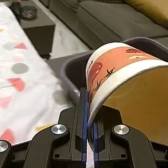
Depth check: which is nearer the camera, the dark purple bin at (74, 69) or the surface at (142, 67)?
The surface at (142, 67) is closer to the camera.
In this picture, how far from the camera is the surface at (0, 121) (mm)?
Approximately 244 mm.
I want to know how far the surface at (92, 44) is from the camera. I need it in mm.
1471 mm or so.
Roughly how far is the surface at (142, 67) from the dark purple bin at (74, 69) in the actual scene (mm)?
Just about 236 mm.
